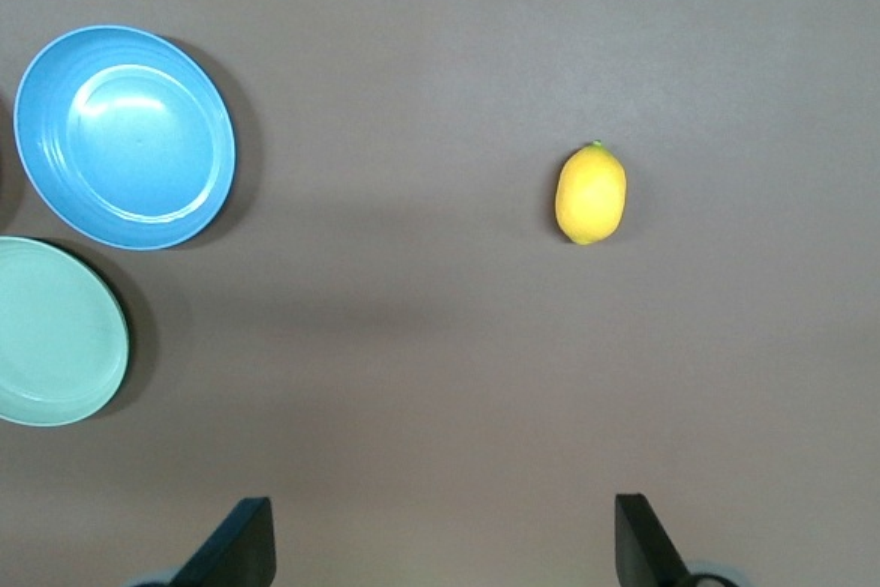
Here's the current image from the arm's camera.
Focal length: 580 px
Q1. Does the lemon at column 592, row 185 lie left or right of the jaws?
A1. Right

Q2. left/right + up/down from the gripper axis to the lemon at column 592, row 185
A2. Right by 10.7 centimeters and up by 11.2 centimeters

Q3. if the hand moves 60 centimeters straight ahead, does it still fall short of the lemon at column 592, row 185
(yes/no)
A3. No

